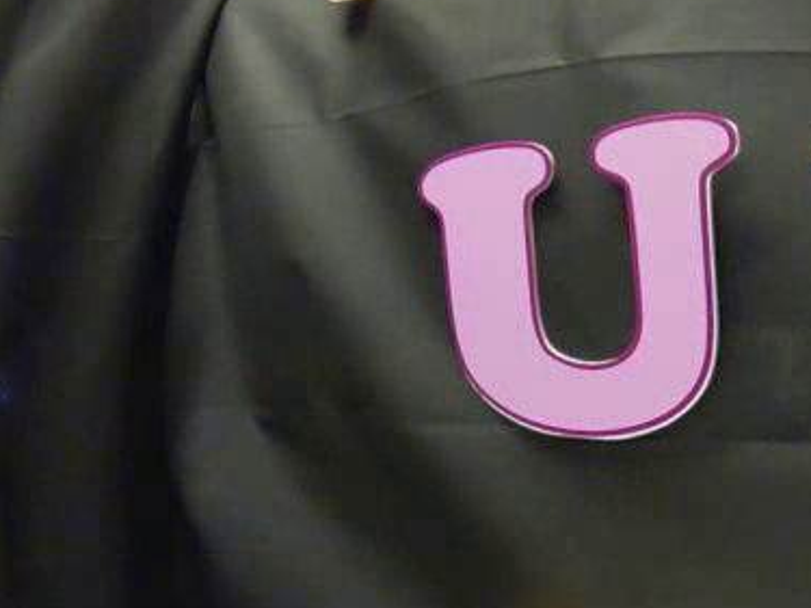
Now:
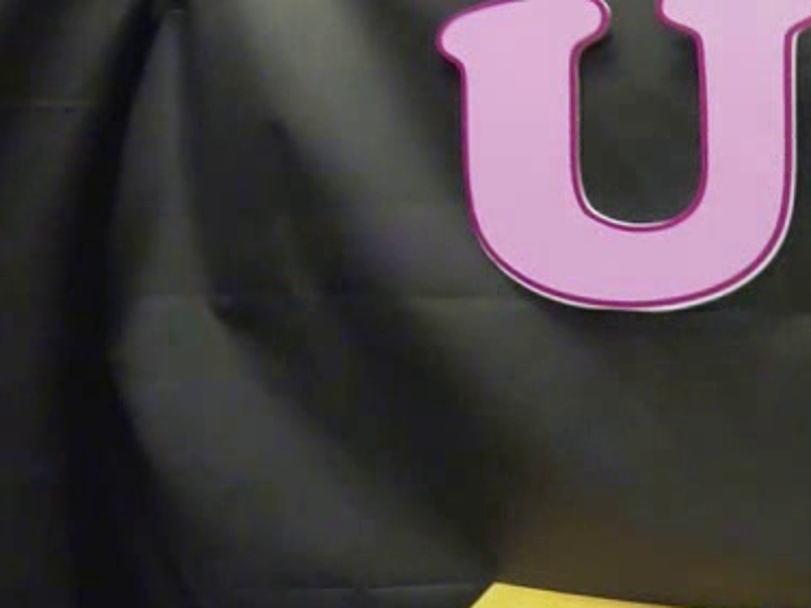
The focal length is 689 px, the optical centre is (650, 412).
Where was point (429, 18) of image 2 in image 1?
[412, 164]
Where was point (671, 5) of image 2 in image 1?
[602, 153]
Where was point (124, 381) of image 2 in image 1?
[182, 477]
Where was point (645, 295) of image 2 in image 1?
[600, 425]
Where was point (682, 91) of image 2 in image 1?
[618, 237]
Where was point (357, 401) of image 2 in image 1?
[376, 504]
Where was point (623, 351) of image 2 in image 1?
[589, 472]
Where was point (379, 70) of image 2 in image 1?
[376, 213]
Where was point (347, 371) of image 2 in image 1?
[366, 478]
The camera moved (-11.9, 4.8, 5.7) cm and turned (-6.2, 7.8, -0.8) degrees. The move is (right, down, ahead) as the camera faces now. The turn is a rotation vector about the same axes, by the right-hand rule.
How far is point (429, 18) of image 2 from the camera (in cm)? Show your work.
In image 1: (412, 164)
Lens distortion: too large to triangulate
Depth by eye ≈ 48.2 cm
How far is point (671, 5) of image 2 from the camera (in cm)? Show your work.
In image 1: (602, 153)
Lens distortion: too large to triangulate
Depth by eye ≈ 44.0 cm
